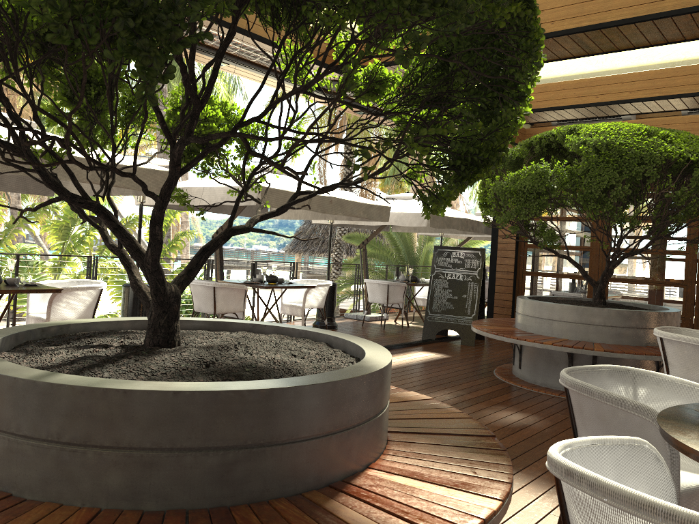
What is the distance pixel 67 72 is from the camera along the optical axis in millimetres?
2946

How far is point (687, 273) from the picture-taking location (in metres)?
8.43

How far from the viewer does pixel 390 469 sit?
205 cm

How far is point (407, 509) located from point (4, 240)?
38.6 ft

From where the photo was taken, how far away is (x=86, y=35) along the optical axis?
1157 mm

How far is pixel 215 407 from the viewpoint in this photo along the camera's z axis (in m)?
1.69

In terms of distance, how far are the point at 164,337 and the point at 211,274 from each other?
6585mm

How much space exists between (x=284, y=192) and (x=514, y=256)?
4769 millimetres

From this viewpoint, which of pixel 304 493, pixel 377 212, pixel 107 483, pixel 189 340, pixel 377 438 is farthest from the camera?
pixel 377 212

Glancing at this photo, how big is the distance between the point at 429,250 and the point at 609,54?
326 inches

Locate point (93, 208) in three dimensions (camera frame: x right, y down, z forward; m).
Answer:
(-0.98, -0.16, 2.32)

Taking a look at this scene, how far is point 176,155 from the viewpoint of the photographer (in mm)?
1911

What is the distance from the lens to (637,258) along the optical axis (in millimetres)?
8844

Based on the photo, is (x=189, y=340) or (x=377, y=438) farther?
(x=189, y=340)

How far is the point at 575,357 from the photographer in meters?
5.78

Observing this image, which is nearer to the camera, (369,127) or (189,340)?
(189,340)

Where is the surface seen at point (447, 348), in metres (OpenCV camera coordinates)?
(1.33, 1.33, 8.19)

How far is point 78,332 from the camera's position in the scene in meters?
2.79

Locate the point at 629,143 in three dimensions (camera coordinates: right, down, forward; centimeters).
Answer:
(243, -93, 526)

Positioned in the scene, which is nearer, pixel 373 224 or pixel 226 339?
pixel 226 339

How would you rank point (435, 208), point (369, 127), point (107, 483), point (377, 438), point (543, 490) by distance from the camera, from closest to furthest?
point (107, 483) → point (435, 208) → point (377, 438) → point (369, 127) → point (543, 490)

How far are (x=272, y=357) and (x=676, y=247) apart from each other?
7940 mm

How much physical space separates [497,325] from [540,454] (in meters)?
2.78
